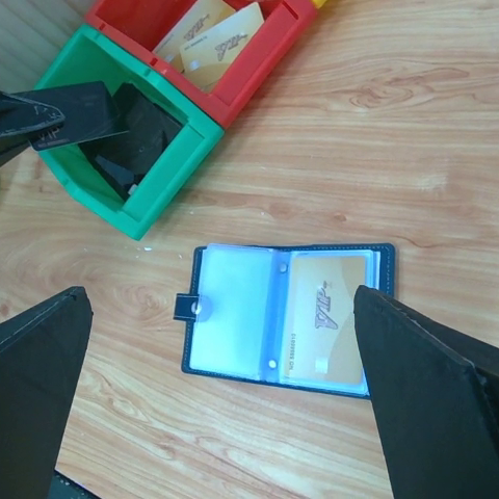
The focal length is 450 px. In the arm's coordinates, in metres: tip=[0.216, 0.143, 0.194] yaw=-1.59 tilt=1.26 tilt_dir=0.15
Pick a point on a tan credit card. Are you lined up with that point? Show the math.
Tan credit card: at (321, 353)
Going straight down, the gripper lands at: (338, 351)
Gap right in the image ≈ -0.012 m
Gap up in the image ≈ 0.000 m
Image right, in the arm's axes = (cos(yaw), sin(yaw)) = (cos(-1.59), sin(-1.59)) = (-0.019, -1.000)
Image up, in the arm's axes = (-sin(yaw), cos(yaw)) = (1.000, -0.019)
Move = gap right · image right + gap up · image up = -0.012 · (-0.019, -1.000) + 0.000 · (1.000, -0.019) = (0.000, 0.012) m
Goal = tip + move = (0.216, 0.143) + (0.000, 0.012) = (0.216, 0.155) m
Distance to move = √(0.000² + 0.012²) = 0.012 m
Lined up (within 0.02 m)? 0.012 < 0.02, so yes
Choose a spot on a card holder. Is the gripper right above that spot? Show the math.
Card holder: at (266, 338)
Going straight down, the gripper lands at: (338, 351)
Gap right in the image ≈ -0.051 m
Gap up in the image ≈ 0.012 m
Image right, in the arm's axes = (cos(yaw), sin(yaw)) = (cos(-1.59), sin(-1.59)) = (-0.019, -1.000)
Image up, in the arm's axes = (-sin(yaw), cos(yaw)) = (1.000, -0.019)
Move = gap right · image right + gap up · image up = -0.051 · (-0.019, -1.000) + 0.012 · (1.000, -0.019) = (0.013, 0.051) m
Goal = tip + move = (0.216, 0.143) + (0.013, 0.051) = (0.229, 0.194) m
Distance to move = √(0.013² + 0.051²) = 0.053 m
Lined up (within 0.02 m)? 0.053 ≥ 0.02, so no
